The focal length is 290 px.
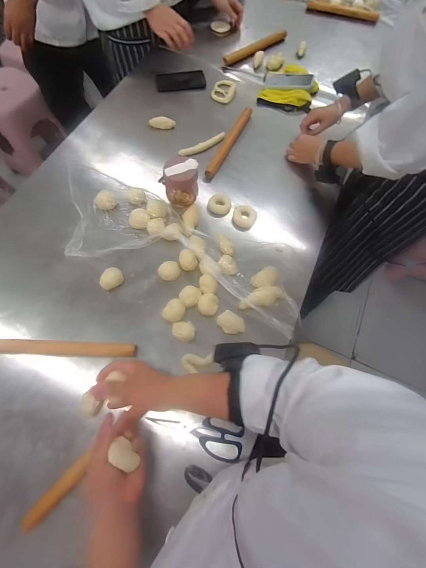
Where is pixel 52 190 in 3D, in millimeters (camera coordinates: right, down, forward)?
(-445, -258, 795)

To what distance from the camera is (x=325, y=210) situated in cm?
77.4

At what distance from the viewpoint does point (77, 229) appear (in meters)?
0.713

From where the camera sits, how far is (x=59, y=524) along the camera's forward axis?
0.468 meters

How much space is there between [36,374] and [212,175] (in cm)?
64.0

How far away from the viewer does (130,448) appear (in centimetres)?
43.0

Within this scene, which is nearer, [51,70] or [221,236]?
[221,236]

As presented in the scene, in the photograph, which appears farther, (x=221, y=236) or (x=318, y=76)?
(x=318, y=76)

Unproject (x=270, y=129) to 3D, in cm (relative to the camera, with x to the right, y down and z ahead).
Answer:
(18.2, -49.2, 91.3)

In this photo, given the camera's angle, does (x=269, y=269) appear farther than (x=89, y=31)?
No

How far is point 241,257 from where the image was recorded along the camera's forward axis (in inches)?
27.56

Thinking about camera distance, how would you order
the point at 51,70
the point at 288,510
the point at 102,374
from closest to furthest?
the point at 288,510 → the point at 102,374 → the point at 51,70

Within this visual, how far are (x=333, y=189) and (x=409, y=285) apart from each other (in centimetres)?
104.6

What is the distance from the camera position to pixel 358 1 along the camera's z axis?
1.177 m

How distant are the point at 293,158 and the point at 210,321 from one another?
53.2 cm

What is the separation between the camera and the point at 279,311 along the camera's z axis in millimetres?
638

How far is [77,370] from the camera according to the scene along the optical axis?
585 mm

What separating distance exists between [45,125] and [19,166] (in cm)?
28.8

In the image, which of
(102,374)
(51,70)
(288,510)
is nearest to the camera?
(288,510)

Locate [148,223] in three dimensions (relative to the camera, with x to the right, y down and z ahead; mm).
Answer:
(-160, -149, 707)

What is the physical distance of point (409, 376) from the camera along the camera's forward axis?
1482 mm

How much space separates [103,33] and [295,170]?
2.835 ft

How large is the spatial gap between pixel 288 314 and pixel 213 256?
0.217 meters
